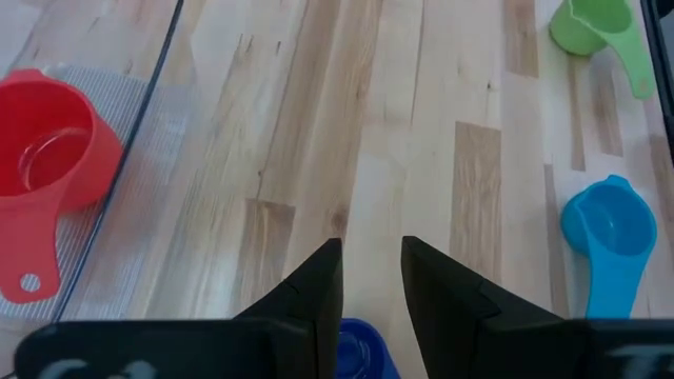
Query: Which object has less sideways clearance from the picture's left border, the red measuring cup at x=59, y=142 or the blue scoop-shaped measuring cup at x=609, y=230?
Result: the red measuring cup
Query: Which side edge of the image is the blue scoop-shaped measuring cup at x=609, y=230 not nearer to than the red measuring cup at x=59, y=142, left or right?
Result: left
